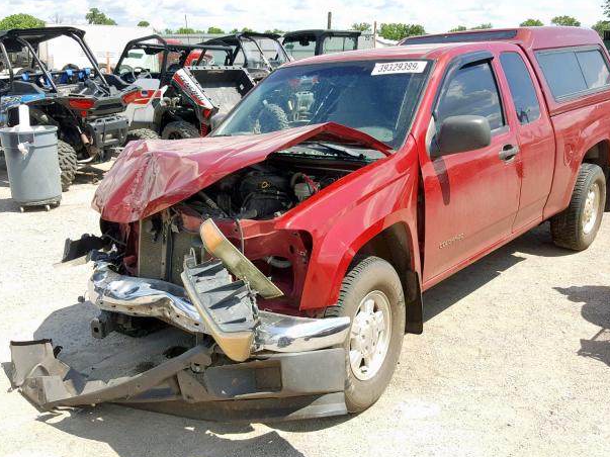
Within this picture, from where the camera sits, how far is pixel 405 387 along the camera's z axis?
3839mm

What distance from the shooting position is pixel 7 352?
444 cm

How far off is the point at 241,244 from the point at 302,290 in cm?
39

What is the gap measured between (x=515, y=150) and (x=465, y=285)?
4.48 ft

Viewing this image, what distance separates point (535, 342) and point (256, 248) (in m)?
2.26

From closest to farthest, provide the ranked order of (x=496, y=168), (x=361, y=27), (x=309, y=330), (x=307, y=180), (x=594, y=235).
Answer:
(x=309, y=330) → (x=307, y=180) → (x=496, y=168) → (x=594, y=235) → (x=361, y=27)

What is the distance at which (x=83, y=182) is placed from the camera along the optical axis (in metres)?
10.5

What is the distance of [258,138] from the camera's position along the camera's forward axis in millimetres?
3729

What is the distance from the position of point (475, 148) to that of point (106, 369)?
2.67 m

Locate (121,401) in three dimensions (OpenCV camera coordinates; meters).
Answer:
(-0.97, 0.92, 3.44)

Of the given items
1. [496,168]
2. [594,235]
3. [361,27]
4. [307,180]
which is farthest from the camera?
[361,27]

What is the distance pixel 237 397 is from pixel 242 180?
1.26 m

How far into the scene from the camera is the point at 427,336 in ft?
14.8

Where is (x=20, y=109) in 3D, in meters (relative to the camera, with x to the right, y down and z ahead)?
(-3.58, -1.50, 8.14)

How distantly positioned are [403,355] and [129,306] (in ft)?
6.11

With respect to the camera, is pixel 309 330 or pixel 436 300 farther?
pixel 436 300

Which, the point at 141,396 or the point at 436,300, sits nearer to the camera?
the point at 141,396

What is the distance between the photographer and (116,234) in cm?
412

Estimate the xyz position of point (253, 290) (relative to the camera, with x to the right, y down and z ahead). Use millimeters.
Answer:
(-235, 283, 2938)

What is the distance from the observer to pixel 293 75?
15.9ft

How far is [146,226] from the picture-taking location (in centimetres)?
359

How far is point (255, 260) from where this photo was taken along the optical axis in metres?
3.31

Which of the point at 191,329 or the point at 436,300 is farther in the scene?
the point at 436,300
